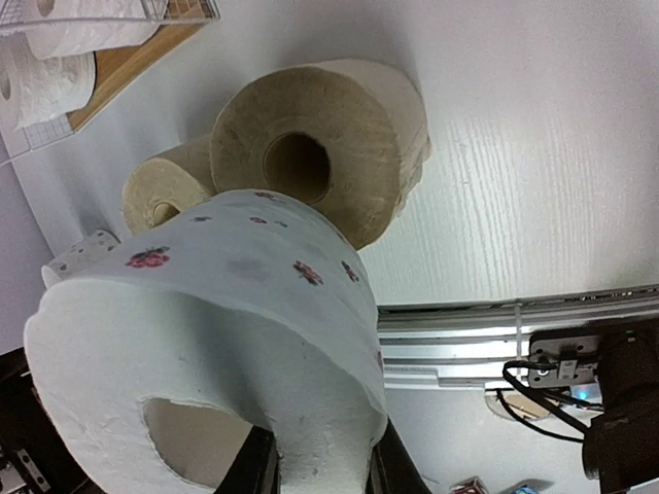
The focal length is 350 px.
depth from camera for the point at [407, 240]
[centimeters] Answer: I'd estimate 29.7 cm.
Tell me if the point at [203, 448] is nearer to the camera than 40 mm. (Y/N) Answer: N
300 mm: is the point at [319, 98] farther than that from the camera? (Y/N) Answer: N
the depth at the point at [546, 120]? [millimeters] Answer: Maybe 203 mm.
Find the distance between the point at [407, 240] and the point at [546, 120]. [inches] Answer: It comes to 5.9 in.
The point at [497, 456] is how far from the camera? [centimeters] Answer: About 38.6 cm.
